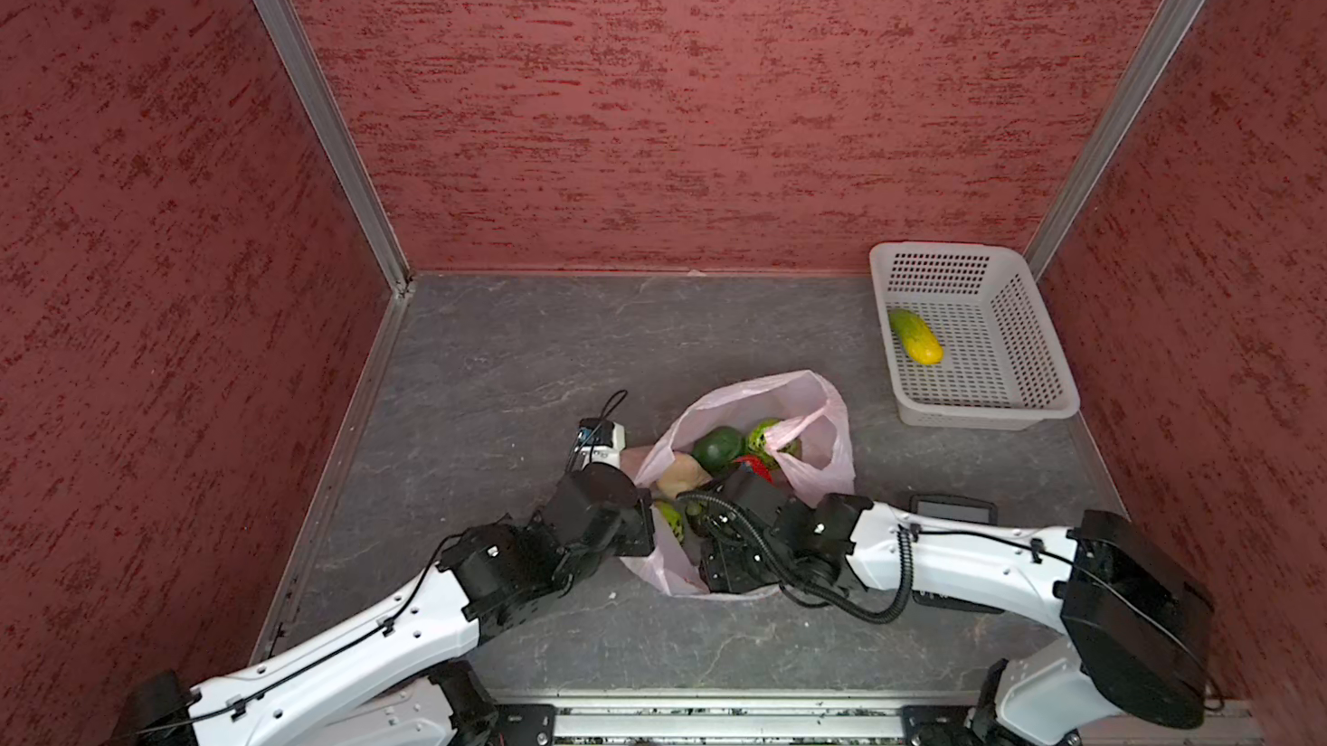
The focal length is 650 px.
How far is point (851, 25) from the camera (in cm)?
90.4
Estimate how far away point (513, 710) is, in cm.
76.9
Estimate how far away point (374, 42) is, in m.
0.93
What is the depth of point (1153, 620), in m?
0.44
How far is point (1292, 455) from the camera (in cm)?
72.9
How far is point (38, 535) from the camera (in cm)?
57.0
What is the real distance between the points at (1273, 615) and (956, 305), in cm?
60.5
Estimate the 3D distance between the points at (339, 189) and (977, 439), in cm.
110.4
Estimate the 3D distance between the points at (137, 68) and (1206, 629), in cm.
107.0
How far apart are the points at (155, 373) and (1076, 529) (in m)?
0.88
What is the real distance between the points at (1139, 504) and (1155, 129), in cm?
55.1
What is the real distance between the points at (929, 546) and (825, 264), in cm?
79.4
